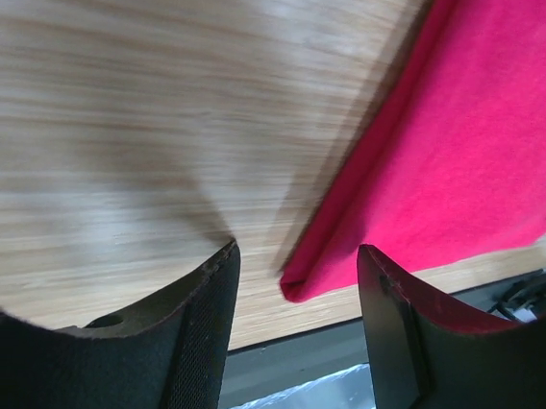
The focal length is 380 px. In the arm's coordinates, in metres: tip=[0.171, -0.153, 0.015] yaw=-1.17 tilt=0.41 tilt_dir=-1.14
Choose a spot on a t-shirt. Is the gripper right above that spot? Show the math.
T-shirt: at (481, 133)
Going straight down, the gripper lands at: (290, 230)
Gap right in the picture: about 0.074 m
Gap up in the picture: about 0.035 m
Picture right, in the arm's axes = (cos(yaw), sin(yaw)) = (cos(-1.17), sin(-1.17)) = (0.390, -0.921)
Picture up, in the arm's axes = (-sin(yaw), cos(yaw)) = (0.921, 0.390)
Move = gap right * picture right + gap up * picture up = 0.074 * (0.390, -0.921) + 0.035 * (0.921, 0.390) = (0.061, -0.055) m
New position = tip + move = (0.171, -0.153) + (0.061, -0.055) = (0.232, -0.208) m
Length of the move = sqrt(0.061^2 + (-0.055)^2) = 0.082 m
Lined up (within 0.02 m)? 0.082 >= 0.02, so no
